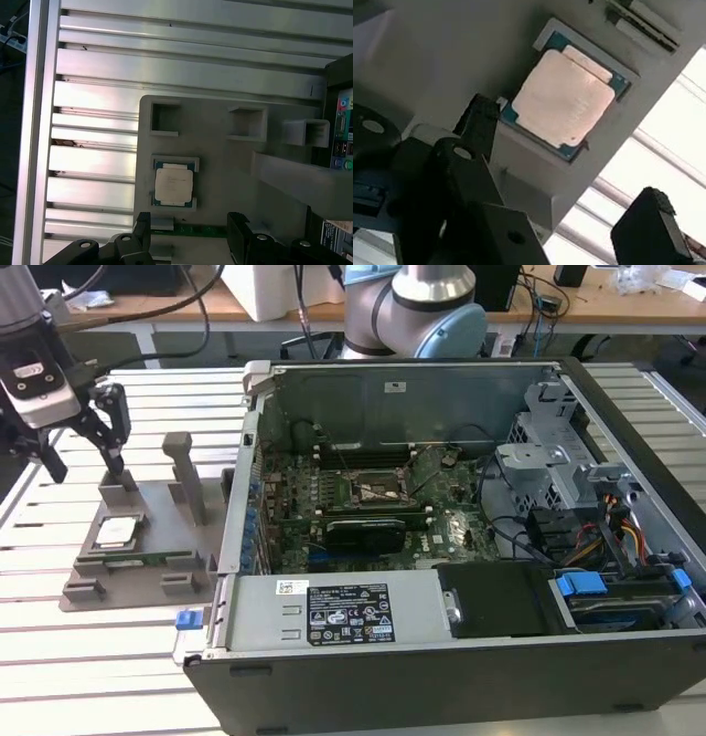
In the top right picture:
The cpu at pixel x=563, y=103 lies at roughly 245 mm from the camera.
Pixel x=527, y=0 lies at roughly 242 mm from the camera.
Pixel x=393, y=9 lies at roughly 245 mm from the camera.
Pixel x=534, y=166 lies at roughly 275 mm from the camera.
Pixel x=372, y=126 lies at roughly 109 mm from the camera.
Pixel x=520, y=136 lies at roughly 256 mm from the camera.
